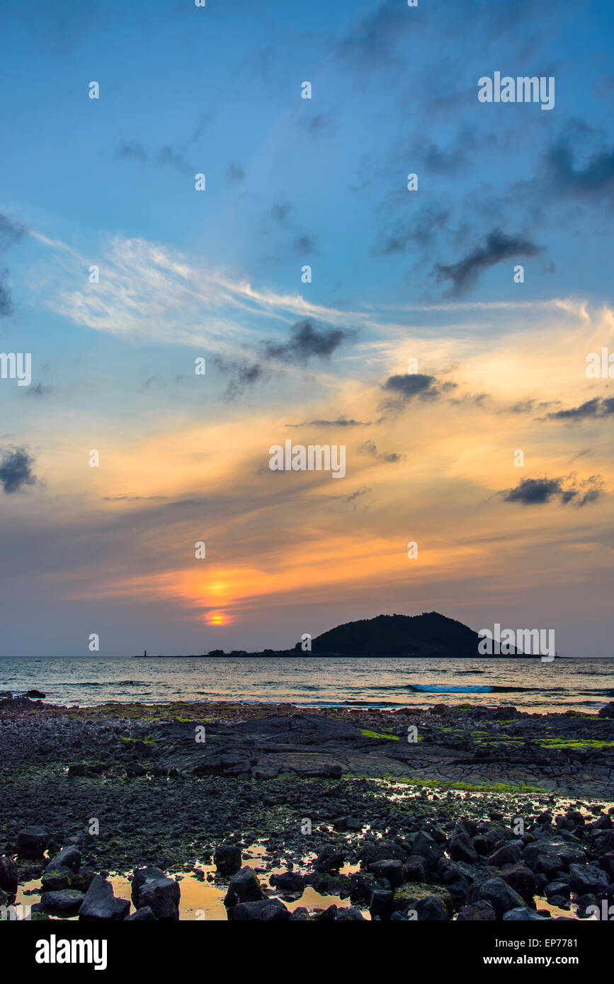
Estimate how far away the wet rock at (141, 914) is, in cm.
717.6
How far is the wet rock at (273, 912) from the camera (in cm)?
710.5
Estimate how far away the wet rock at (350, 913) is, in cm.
728.1
